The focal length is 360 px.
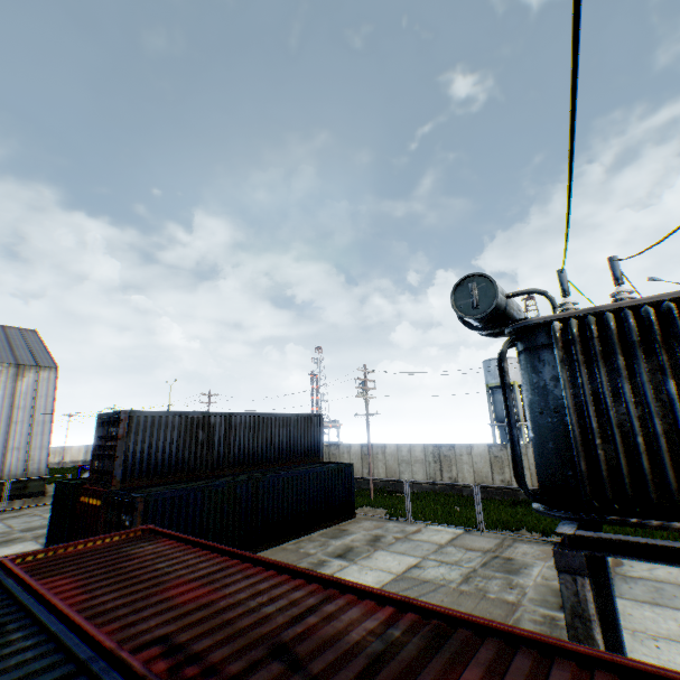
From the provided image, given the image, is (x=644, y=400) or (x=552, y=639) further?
(x=644, y=400)

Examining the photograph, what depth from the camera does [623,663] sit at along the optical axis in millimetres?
3012

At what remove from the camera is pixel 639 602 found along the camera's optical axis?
10063mm

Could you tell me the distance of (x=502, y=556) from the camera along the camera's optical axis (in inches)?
549

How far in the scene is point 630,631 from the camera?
8710 mm

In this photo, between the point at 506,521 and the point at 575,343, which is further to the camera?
the point at 506,521

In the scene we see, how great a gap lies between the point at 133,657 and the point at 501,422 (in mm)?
43864

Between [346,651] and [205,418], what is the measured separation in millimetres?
15403

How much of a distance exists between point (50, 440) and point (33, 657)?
36.0 m

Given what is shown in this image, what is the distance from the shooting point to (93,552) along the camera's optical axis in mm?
6789

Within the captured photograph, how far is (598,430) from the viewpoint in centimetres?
487

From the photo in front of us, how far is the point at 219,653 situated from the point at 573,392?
5.30 metres

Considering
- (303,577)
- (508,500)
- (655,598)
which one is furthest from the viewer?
(508,500)

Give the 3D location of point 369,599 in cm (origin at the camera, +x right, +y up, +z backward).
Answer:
(37, -322, -450)

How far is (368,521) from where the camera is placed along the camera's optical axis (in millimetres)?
19936

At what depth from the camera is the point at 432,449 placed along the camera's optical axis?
27712mm

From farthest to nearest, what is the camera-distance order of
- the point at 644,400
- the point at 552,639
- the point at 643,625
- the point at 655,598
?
1. the point at 655,598
2. the point at 643,625
3. the point at 644,400
4. the point at 552,639

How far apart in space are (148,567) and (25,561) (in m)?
2.49

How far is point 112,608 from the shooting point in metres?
4.60

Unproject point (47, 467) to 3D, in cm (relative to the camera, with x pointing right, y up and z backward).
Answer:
(-2451, -1072, -3072)

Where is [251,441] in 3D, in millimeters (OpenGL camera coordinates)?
(-4683, -5421, -19267)

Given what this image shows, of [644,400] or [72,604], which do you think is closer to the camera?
[644,400]

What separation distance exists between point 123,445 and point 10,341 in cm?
3298
